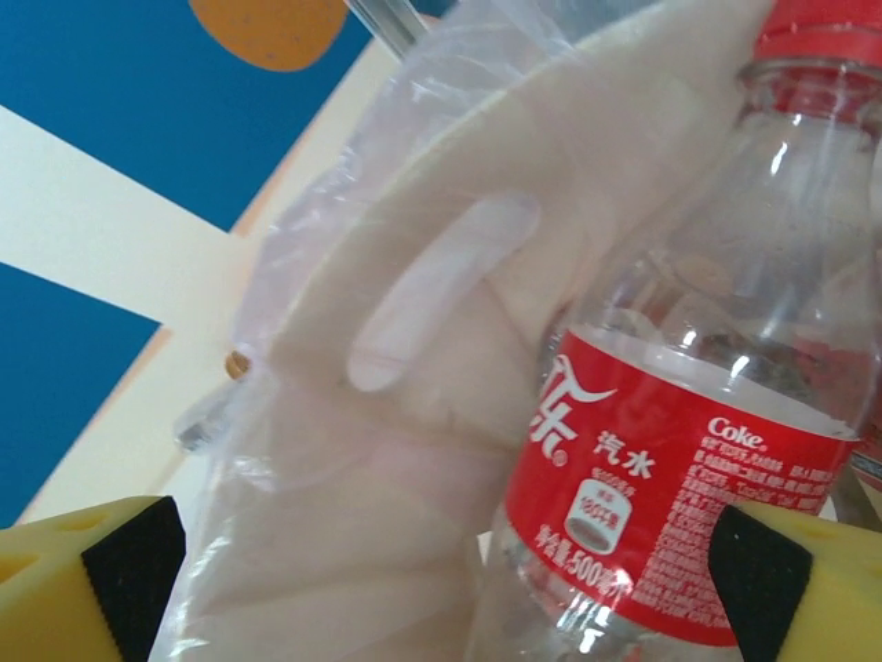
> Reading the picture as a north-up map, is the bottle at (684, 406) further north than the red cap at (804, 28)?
no
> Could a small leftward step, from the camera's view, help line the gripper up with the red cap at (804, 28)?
no
